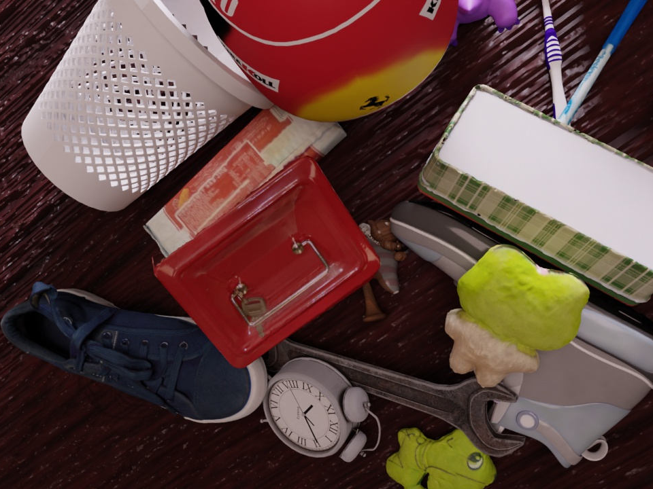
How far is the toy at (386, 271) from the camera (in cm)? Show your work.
Edges: (379, 219), (384, 318)
Real size ~ 9.6 cm
Size in the image = sqrt((384 - 379)**2 + (318 - 219)**2) = 99 px
Focal length ~ 620 px
Depth = focal length * real size / size in the image = 620 * 9.6 / 99 = 60.1 cm
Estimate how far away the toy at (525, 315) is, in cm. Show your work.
Edges: (538, 265), (481, 386)
Real size ~ 10.5 cm
Size in the image = sqrt((538 - 481)**2 + (386 - 265)**2) = 134 px
Depth = focal length * real size / size in the image = 620 * 10.5 / 134 = 48.6 cm
